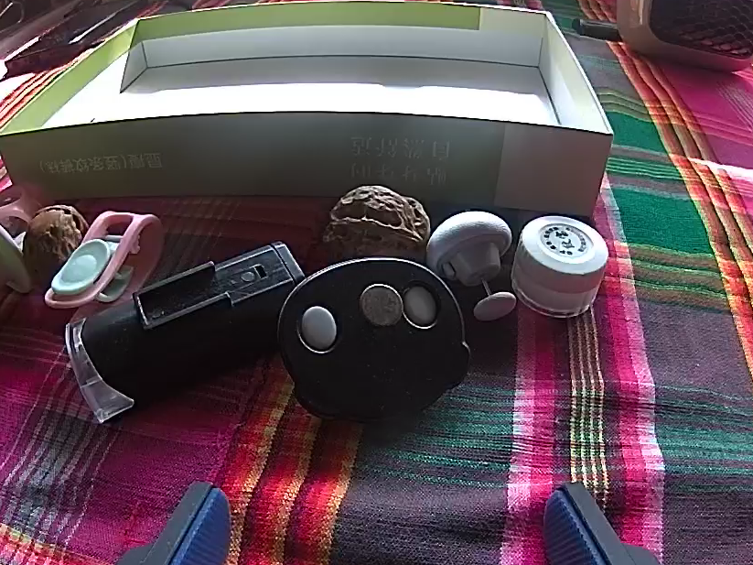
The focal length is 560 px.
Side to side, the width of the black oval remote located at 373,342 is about 0.05m.
